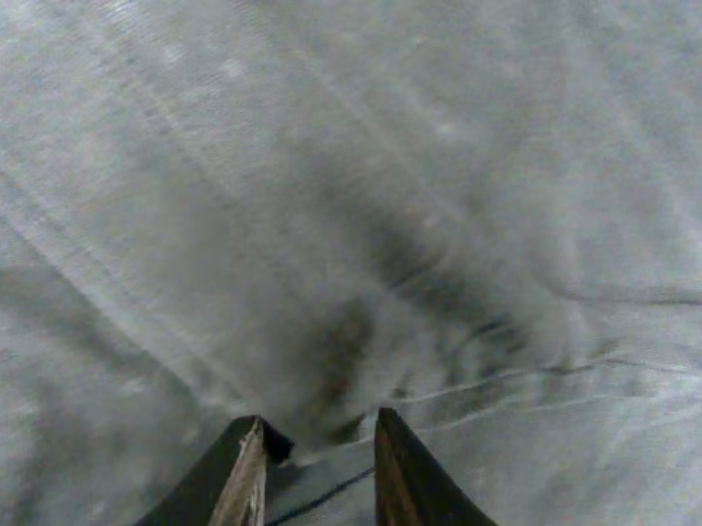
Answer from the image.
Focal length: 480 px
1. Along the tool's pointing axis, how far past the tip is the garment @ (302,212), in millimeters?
29 millimeters
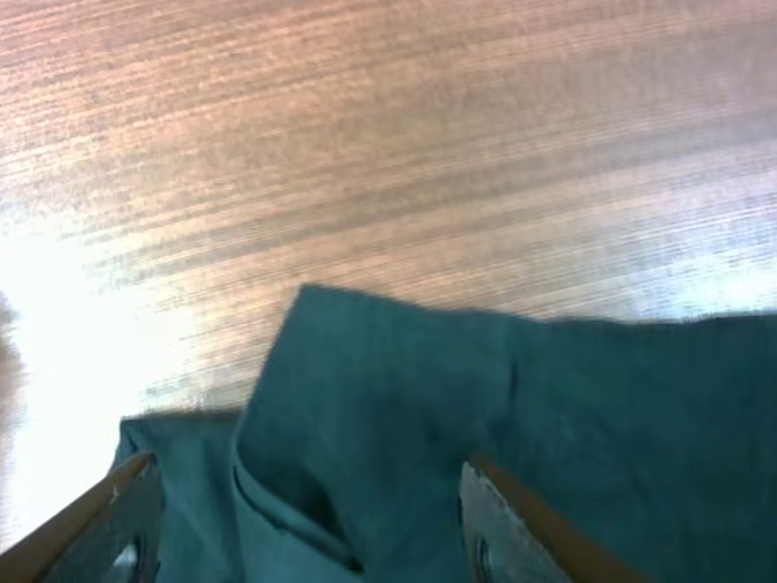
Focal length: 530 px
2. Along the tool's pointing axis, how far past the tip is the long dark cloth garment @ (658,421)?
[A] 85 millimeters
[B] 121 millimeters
[A] 85 millimeters
